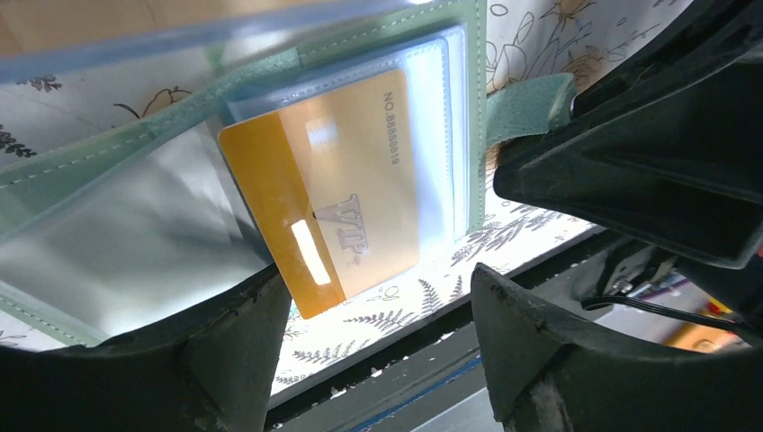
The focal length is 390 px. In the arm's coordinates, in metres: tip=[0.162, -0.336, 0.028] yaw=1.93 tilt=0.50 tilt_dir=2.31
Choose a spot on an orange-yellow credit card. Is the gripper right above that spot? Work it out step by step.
Orange-yellow credit card: at (333, 198)
Where the gripper would land: (374, 263)
Error right in the image ≈ -0.013 m
Error up in the image ≈ 0.036 m
Image right, in the arm's axes = (cos(yaw), sin(yaw)) = (cos(1.93), sin(1.93)) = (-0.352, 0.936)
Image up, in the arm's axes = (-sin(yaw), cos(yaw)) = (-0.936, -0.352)
Move = error right × image right + error up × image up = -0.013 × (-0.352, 0.936) + 0.036 × (-0.936, -0.352) = (-0.029, -0.025) m
New position = tip + move = (0.162, -0.336) + (-0.029, -0.025) = (0.133, -0.361) m
Length of the move = √((-0.029)² + (-0.025)²) = 0.038 m
Lined up (within 0.02 m)? 0.038 ≥ 0.02, so no
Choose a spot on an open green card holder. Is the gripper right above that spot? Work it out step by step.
Open green card holder: at (475, 117)
Where the gripper would land: (374, 263)
Error right in the image ≈ 0.044 m
Error up in the image ≈ 0.050 m
Image right, in the arm's axes = (cos(yaw), sin(yaw)) = (cos(1.93), sin(1.93)) = (-0.352, 0.936)
Image up, in the arm's axes = (-sin(yaw), cos(yaw)) = (-0.936, -0.352)
Move = error right × image right + error up × image up = 0.044 × (-0.352, 0.936) + 0.050 × (-0.936, -0.352) = (-0.062, 0.024) m
New position = tip + move = (0.162, -0.336) + (-0.062, 0.024) = (0.100, -0.312) m
Length of the move = √((-0.062)² + 0.024²) = 0.066 m
Lined up (within 0.02 m)? 0.066 ≥ 0.02, so no
